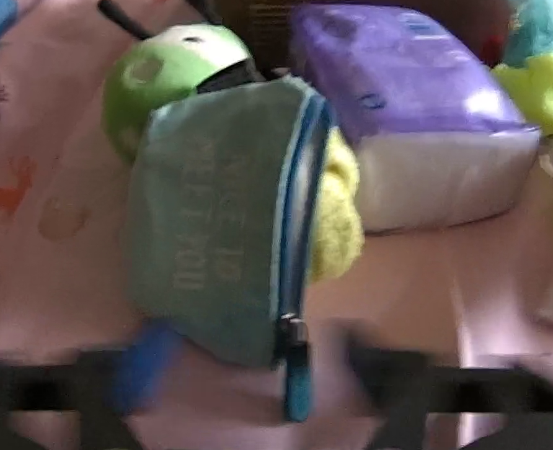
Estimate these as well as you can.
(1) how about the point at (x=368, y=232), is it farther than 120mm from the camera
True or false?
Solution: True.
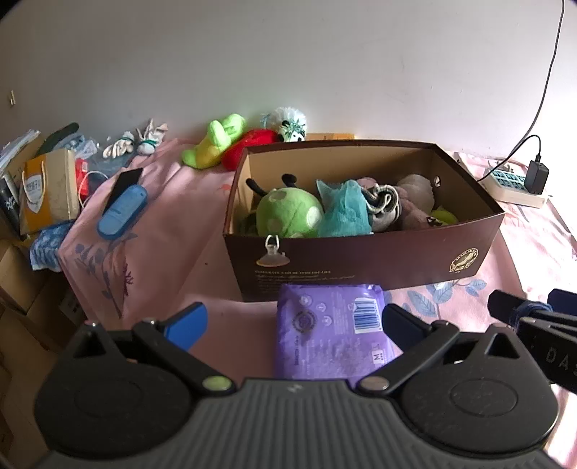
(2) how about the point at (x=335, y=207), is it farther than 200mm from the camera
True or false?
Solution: True.
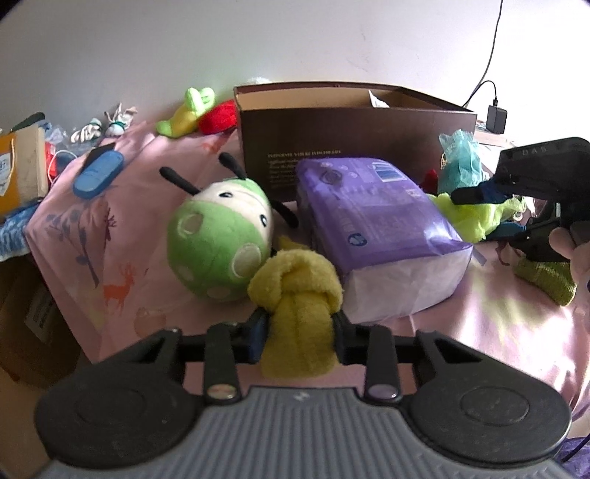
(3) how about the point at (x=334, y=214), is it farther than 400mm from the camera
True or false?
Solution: False.
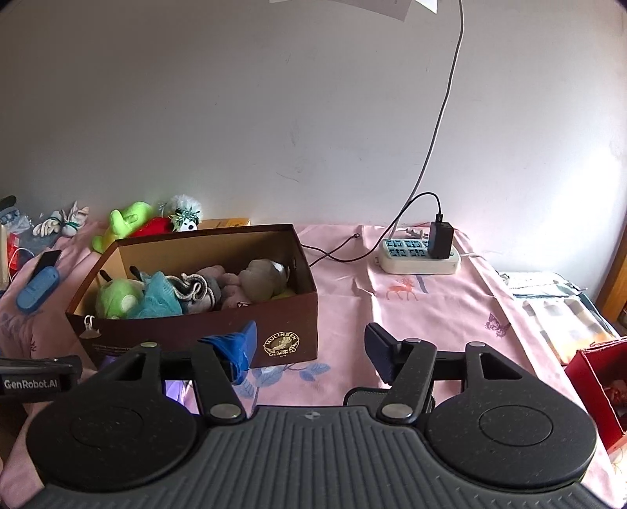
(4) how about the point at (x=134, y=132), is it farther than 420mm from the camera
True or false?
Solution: True.
